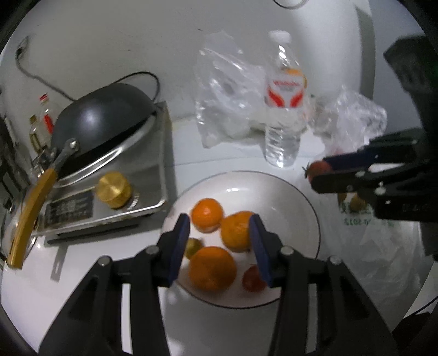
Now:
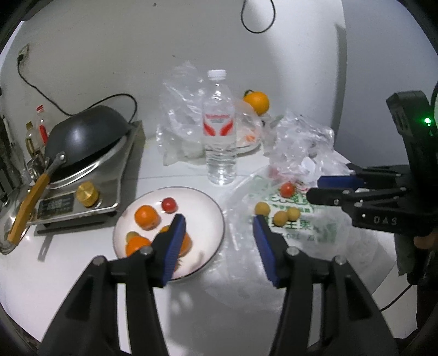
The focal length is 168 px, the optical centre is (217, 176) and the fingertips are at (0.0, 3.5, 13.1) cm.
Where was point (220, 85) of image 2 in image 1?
[285, 50]
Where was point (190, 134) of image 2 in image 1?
[242, 108]
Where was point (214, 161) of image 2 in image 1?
[278, 138]
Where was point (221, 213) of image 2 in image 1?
[309, 202]
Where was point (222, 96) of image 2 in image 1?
[289, 61]
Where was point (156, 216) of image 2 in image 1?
[221, 213]
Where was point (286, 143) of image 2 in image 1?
[348, 121]
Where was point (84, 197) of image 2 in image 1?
[110, 194]
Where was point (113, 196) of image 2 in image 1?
[156, 189]
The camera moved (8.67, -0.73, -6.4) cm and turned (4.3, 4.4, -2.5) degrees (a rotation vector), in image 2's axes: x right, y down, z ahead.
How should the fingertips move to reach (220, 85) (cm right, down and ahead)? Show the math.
In image 1: (285, 50)
Lens distortion: too large to triangulate
Estimated depth ≈ 26.1 cm
Right of the camera ≈ 0.5 cm
Down from the camera ≈ -15.8 cm
From the fingertips = (right, down, depth) − fingertips = (0.5, -15.8, 26.1) − (0.0, 3.5, 13.1) = (0.5, -19.3, 13.0) cm
Is that point where the fingertips would close? no
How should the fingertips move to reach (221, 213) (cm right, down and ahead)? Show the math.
In image 1: (309, 202)
Lens distortion: too large to triangulate
Estimated depth ≈ 24.6 cm
Right of the camera = (x − centre x) × depth ÷ focal length = (221 − 217) × 24.6 ÷ 168 = 0.6 cm
Down from the camera = (y − centre y) × depth ÷ focal length = (213 − 176) × 24.6 ÷ 168 = 5.4 cm
From the fingertips = (right, down, depth) − fingertips = (0.6, 5.4, 24.6) − (0.0, 3.5, 13.1) = (0.6, 1.9, 11.5) cm
Is that point where the fingertips would close? no
